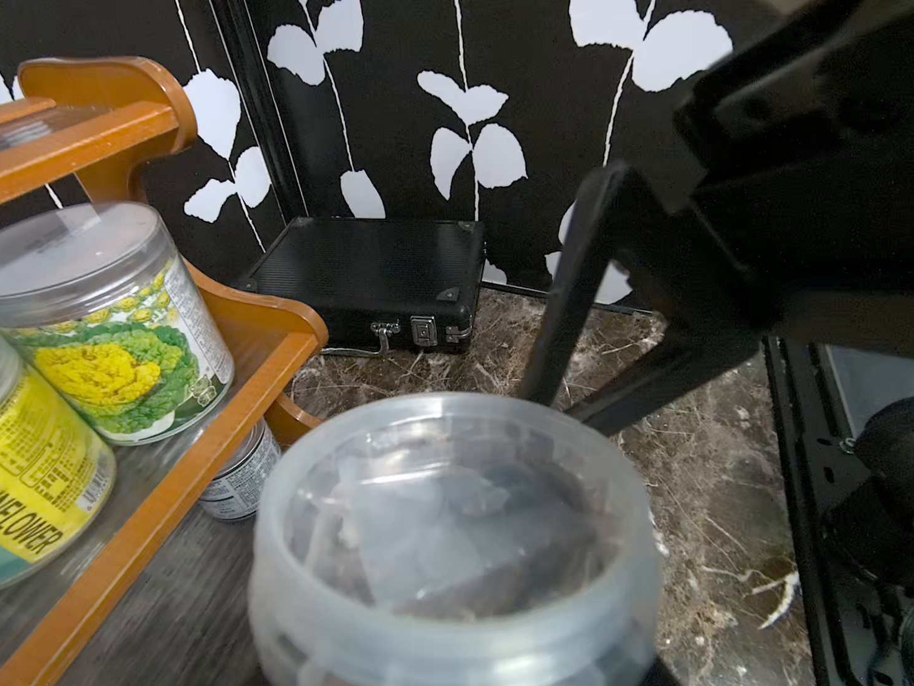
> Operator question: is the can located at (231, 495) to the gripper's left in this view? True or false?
true
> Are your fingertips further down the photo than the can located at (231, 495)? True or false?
True.
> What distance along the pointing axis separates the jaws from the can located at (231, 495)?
Along the tool axis, the can located at (231, 495) sits beyond the tool tip by 185mm.
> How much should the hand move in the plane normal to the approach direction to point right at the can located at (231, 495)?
To center the can located at (231, 495) on the tool axis, the gripper moves 181mm to the left and 147mm down.
